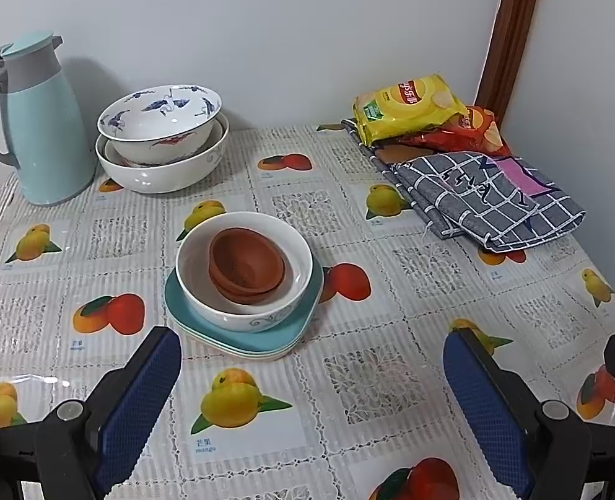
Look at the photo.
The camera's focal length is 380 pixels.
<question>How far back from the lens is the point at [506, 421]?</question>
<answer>That's 7.2 centimeters.</answer>
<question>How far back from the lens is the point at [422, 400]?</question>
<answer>That's 32.3 centimeters.</answer>
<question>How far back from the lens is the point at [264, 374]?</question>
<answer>That's 33.7 centimeters.</answer>
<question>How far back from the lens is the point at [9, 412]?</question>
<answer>That's 26.1 centimeters.</answer>
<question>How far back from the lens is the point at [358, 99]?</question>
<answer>That's 62.4 centimeters.</answer>
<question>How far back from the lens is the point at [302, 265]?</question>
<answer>That's 35.3 centimeters.</answer>
